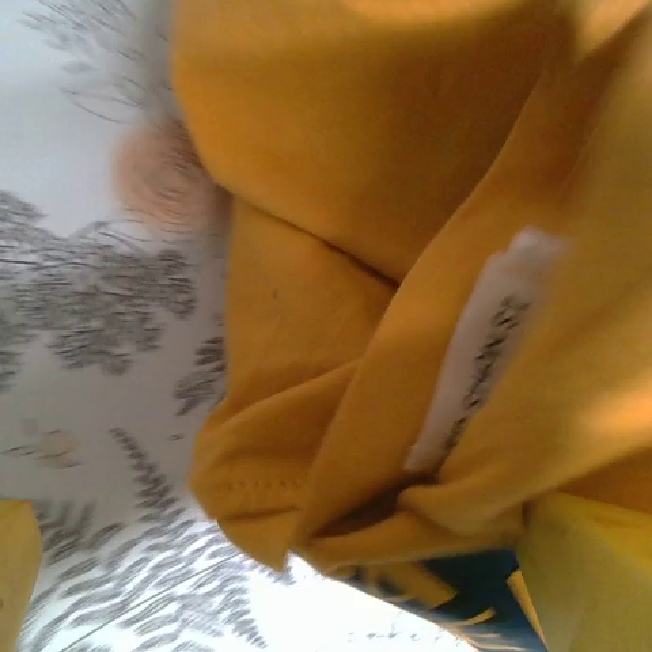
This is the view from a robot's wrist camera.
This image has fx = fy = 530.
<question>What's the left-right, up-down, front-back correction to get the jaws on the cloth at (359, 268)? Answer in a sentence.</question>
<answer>The fingertips will meet the cloth at (359, 268) after a gripper-frame move of 0.022 m right, 0.026 m up and 0.060 m forward.</answer>
